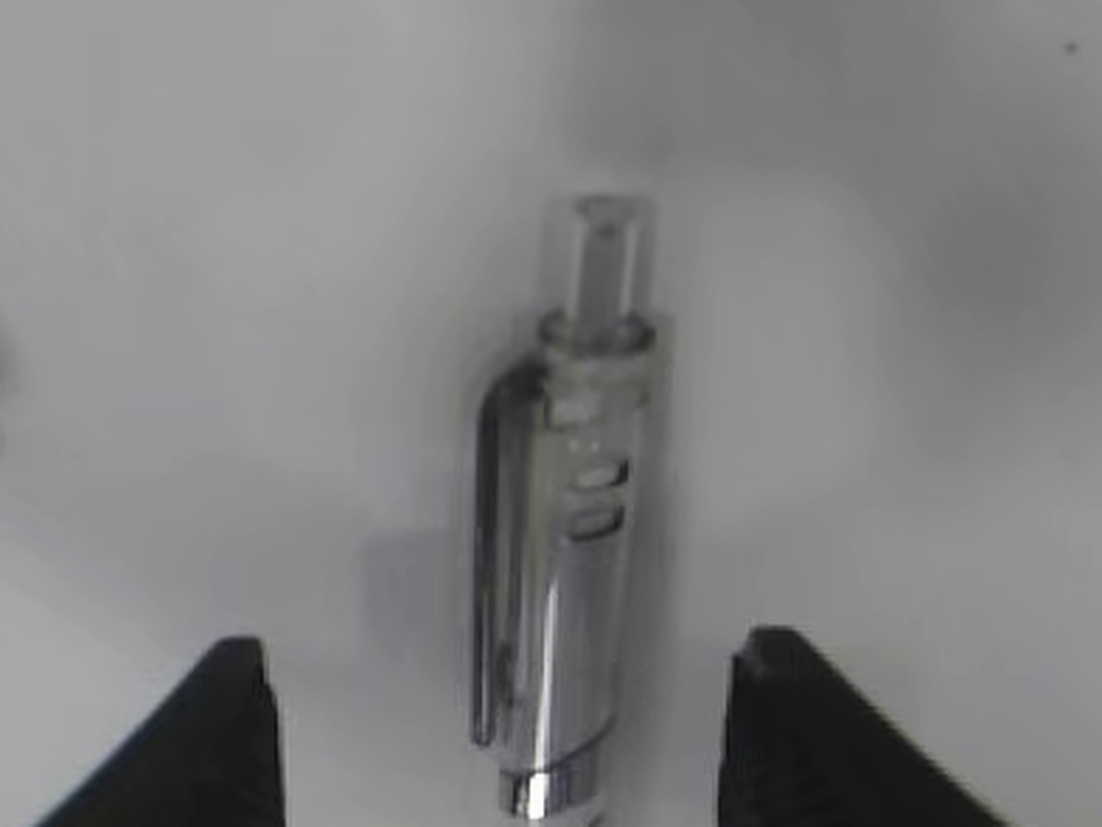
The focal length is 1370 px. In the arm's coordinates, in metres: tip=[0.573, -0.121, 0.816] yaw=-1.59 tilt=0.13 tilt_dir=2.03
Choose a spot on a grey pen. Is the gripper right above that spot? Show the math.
Grey pen: pixel (556, 604)
Going straight down, the gripper lands at: (507, 569)
Error right in the image: about 0.005 m
Error up in the image: about -0.003 m
Image right, in the arm's axes = (cos(yaw), sin(yaw)) = (cos(-1.59), sin(-1.59)) = (-0.019, -1.000)
Image up, in the arm's axes = (-sin(yaw), cos(yaw)) = (1.000, -0.019)
Move = error right * image right + error up * image up = 0.005 * (-0.019, -1.000) + (-0.003) * (1.000, -0.019) = (-0.003, -0.005) m
Target = tip + move = (0.573, -0.121) + (-0.003, -0.005) = (0.570, -0.126) m
Distance to move = sqrt((-0.003)^2 + (-0.005)^2) = 0.006 m
Lined up (within 0.02 m)? 0.006 < 0.02, so yes
